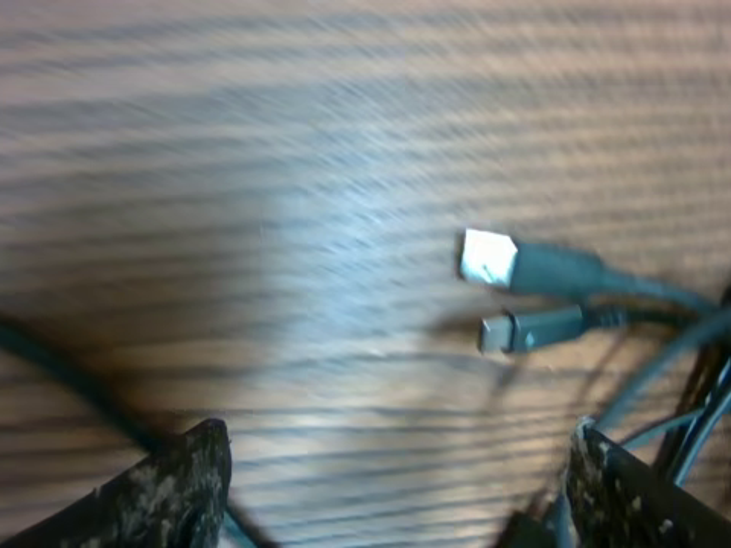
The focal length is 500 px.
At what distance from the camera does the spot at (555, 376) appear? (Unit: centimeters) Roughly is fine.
14
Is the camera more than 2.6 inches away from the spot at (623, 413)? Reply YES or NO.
YES.
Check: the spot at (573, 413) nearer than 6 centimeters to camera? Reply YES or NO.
NO.
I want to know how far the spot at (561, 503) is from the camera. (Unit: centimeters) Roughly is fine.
14
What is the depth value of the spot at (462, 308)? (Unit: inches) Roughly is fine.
5
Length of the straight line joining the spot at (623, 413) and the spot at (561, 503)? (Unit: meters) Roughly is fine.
0.03
